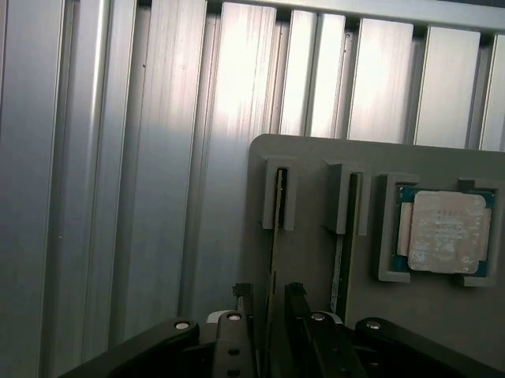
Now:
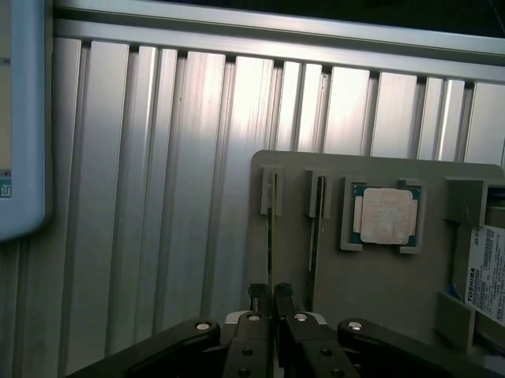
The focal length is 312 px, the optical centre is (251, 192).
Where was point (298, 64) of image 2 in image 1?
[312, 15]
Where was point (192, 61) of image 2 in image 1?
[159, 10]
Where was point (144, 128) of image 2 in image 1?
[90, 108]
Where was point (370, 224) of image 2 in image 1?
[423, 244]
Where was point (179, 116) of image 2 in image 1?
[141, 90]
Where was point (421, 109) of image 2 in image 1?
[486, 79]
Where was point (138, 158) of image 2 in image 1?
[81, 151]
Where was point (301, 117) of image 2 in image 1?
[317, 91]
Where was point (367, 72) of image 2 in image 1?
[410, 26]
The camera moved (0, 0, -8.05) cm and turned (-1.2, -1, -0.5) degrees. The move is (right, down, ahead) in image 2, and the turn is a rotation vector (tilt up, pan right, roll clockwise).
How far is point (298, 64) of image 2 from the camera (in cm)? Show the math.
In image 1: (312, 15)
Lens distortion: small
With the camera's turn undone = (312, 15) rotated by (1.2, 1, 0.5) degrees = (320, 6)
Parallax in y = 6 - 64 = -58 px
Pixels from centre = 6 - 192 = -186 px
Depth = (focal length * move down - pixels from centre * move ahead) / parallax = (312 * 0 - (-186) * (-8.05)) / (-58) = (0 - 1497.3) / (-58) = -1497.3 / (-58) = 25.8 cm
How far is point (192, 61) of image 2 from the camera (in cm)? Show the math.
In image 1: (159, 10)
Lens distortion: small
With the camera's turn undone = (159, 10) rotated by (1.2, 1, 0.5) degrees = (165, 1)
Parallax in y = 1 - 61 = -60 px
Pixels from centre = 1 - 192 = -191 px
Depth = (focal length * move down - pixels from centre * move ahead) / parallax = (312 * 0 - (-191) * (-8.05)) / (-60) = (0 - 1537.55) / (-60) = -1537.55 / (-60) = 25.6 cm
